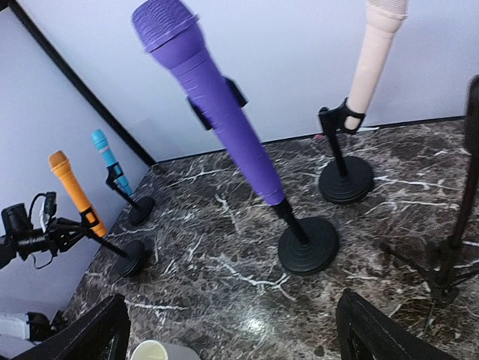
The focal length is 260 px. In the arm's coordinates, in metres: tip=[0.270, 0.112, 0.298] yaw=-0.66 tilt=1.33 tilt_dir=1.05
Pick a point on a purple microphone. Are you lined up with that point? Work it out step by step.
Purple microphone: pixel (170, 34)
Going straight down, the gripper lands: below the image
Gap right in the image ≈ -0.001 m
Gap up in the image ≈ 0.146 m
Image right, in the arm's axes = (cos(yaw), sin(yaw)) = (cos(-0.66), sin(-0.66)) = (0.790, -0.613)
Image up, in the arm's axes = (-sin(yaw), cos(yaw)) = (0.613, 0.790)
Move = gap right × image right + gap up × image up = -0.001 × (0.790, -0.613) + 0.146 × (0.613, 0.790) = (0.089, 0.116) m
Goal = tip + move = (0.270, 0.112) + (0.089, 0.116) = (0.359, 0.228) m
Length of the move = √(0.089² + 0.116²) = 0.146 m
Lined up (within 0.02 m)? 0.146 ≥ 0.02, so no
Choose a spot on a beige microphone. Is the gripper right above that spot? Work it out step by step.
Beige microphone: pixel (385, 14)
Going straight down, the gripper lands: below the image
Gap right in the image ≈ 0.187 m
Gap up in the image ≈ 0.226 m
Image right, in the arm's axes = (cos(yaw), sin(yaw)) = (cos(-0.66), sin(-0.66)) = (0.790, -0.613)
Image up, in the arm's axes = (-sin(yaw), cos(yaw)) = (0.613, 0.790)
Move = gap right × image right + gap up × image up = 0.187 × (0.790, -0.613) + 0.226 × (0.613, 0.790) = (0.286, 0.064) m
Goal = tip + move = (0.270, 0.112) + (0.286, 0.064) = (0.556, 0.176) m
Length of the move = √(0.286² + 0.064²) = 0.293 m
Lined up (within 0.02 m)? 0.293 ≥ 0.02, so no
